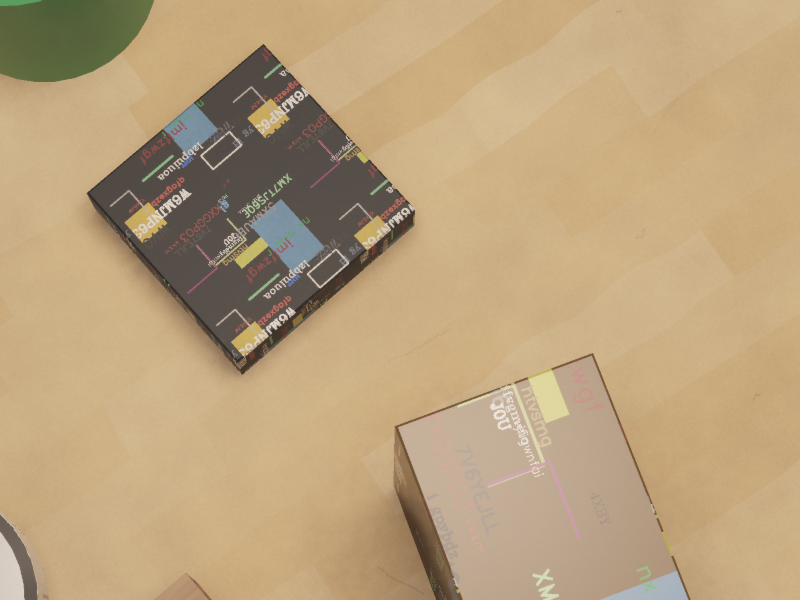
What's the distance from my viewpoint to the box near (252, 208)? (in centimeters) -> 81.1 cm
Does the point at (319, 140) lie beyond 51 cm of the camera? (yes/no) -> yes
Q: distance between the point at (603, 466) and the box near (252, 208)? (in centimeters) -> 20.6 cm
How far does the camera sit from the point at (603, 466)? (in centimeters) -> 66.1 cm
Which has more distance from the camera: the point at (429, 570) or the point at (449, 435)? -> the point at (429, 570)
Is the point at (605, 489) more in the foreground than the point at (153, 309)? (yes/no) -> yes
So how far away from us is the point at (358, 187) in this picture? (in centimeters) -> 81.3 cm
